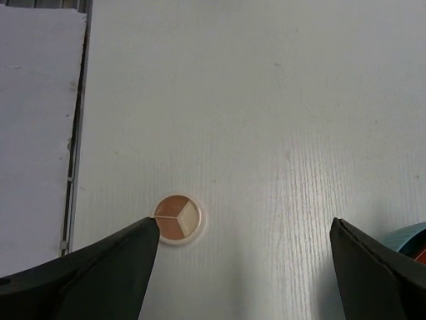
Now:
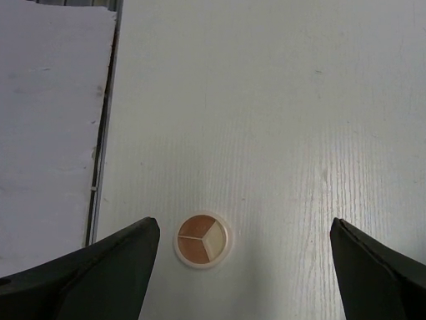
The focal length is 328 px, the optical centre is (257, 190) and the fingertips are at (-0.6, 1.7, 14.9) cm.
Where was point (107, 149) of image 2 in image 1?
[81, 142]
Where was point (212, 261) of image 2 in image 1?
[187, 237]
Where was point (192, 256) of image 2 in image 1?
[168, 233]
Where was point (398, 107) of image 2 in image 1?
[350, 93]
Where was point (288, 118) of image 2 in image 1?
[252, 106]
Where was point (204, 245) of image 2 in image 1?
[179, 223]
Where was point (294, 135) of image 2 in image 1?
[258, 122]
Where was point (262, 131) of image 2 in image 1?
[229, 119]
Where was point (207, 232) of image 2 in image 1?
[182, 211]
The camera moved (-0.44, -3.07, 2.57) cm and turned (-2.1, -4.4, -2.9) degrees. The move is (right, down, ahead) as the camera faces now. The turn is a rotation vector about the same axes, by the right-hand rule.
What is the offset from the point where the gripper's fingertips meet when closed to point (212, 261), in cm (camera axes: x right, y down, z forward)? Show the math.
Match in image 1: (187, 237)
Lens distortion: small
Without the rotation = (187, 237) rotated by (2.1, 4.4, 2.9) degrees = (211, 221)
Shift in y = 221 - 261 = -40 px
Pixels from centre = 221 - 190 = 31 px
Depth = (focal length * move down - pixels from centre * move ahead) / shift = (328 * (-3.07) - 31 * 2.57) / (-40) = (-1006.96 - 79.67) / (-40) = -1086.63 / (-40) = 27.2 cm
Right of the camera = (x - centre x) * depth / focal length = (212 - 257) * 27.2 / 328 = -3.7 cm
Down from the camera = (y - centre y) * depth / focal length = (261 - 190) * 27.2 / 328 = 5.9 cm
From the fingertips = (right, down, depth) - fingertips = (-3.7, 5.9, 27.2) - (-0.6, 1.7, 14.9) = (-3.1, 4.2, 12.3) cm
Between the fingers? no
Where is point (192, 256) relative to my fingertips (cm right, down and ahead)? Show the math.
Match in image 1: (168, 233)
Lens distortion: small
Without the rotation = (168, 233) rotated by (2.1, 4.4, 2.9) degrees = (193, 216)
Shift in y = 216 - 256 = -40 px
Pixels from centre = 216 - 190 = 26 px
Depth = (focal length * move down - pixels from centre * move ahead) / shift = (328 * (-3.07) - 26 * 2.57) / (-40) = (-1006.96 - 66.82) / (-40) = -1073.78 / (-40) = 26.8 cm
Right of the camera = (x - centre x) * depth / focal length = (192 - 257) * 26.8 / 328 = -5.3 cm
Down from the camera = (y - centre y) * depth / focal length = (256 - 190) * 26.8 / 328 = 5.4 cm
From the fingertips = (right, down, depth) - fingertips = (-5.3, 5.4, 26.8) - (-0.6, 1.7, 14.9) = (-4.7, 3.7, 11.9) cm
Between the fingers? no
